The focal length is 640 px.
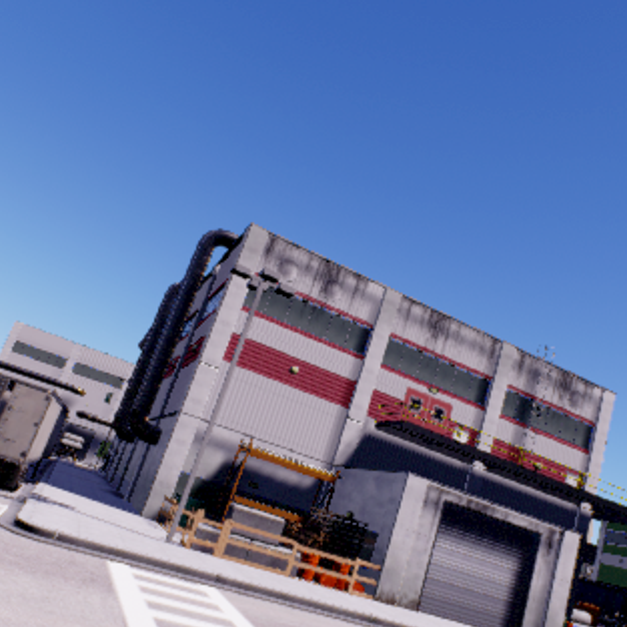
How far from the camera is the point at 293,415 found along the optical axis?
1258 inches

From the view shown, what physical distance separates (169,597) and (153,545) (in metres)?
6.17

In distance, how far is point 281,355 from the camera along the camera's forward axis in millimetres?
32334

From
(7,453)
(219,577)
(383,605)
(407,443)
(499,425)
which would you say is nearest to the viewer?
(219,577)

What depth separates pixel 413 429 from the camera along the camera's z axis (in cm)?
3057

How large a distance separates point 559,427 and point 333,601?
23.5 metres

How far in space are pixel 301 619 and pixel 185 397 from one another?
15836mm

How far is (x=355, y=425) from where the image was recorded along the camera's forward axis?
32.8 metres

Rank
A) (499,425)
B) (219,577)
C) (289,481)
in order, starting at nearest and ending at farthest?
(219,577)
(289,481)
(499,425)

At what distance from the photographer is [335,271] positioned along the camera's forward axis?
34223 mm

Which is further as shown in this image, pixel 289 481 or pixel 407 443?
pixel 407 443

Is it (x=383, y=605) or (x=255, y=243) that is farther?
(x=255, y=243)

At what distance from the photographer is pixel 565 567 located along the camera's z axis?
26274 mm

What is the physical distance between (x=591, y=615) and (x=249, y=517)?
33.9 meters

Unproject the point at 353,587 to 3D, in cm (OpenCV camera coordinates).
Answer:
(155, 1027, 2308)

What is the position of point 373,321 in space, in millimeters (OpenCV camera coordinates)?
(3370, 639, 34468)

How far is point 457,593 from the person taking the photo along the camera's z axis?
24.9 m

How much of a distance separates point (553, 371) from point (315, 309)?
51.4 feet

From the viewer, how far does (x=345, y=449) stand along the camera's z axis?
32.3 m

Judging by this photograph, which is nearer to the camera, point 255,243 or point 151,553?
point 151,553

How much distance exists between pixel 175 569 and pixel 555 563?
56.6ft

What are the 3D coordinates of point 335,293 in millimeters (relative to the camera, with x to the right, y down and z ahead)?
(1294, -849, 33936)

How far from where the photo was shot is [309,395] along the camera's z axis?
32.4m
